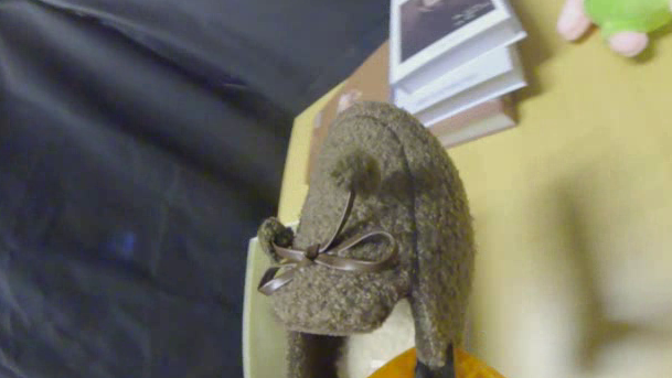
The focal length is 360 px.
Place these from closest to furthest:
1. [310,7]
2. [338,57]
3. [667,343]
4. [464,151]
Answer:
[667,343], [464,151], [310,7], [338,57]

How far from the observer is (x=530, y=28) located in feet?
1.404

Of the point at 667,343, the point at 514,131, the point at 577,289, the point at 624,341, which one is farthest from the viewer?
the point at 514,131

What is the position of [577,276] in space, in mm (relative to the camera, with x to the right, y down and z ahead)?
(213, 91, 264)

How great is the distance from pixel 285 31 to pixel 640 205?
881 mm

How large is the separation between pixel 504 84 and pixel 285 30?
679 mm

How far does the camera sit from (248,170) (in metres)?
1.002

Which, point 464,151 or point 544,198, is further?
point 464,151

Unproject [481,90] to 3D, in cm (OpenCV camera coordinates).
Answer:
(15.7, -13.1, 37.2)

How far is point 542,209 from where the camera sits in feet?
1.055

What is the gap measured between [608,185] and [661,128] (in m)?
0.090

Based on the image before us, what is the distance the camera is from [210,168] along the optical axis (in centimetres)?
93.7

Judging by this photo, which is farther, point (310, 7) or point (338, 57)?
point (338, 57)

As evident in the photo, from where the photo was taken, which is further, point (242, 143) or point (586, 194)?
point (242, 143)

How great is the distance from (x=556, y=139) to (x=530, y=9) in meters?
0.292

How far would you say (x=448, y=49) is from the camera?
0.367 metres

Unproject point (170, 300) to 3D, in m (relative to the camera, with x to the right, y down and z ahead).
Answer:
(-0.417, 0.284, 0.771)

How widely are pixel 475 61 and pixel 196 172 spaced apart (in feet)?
2.494

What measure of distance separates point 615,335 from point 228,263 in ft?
2.808

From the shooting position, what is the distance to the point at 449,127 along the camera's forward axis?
42.3 centimetres

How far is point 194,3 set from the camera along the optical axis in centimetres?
76.6

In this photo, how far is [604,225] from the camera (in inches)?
10.25

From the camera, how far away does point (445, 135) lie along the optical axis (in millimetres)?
440
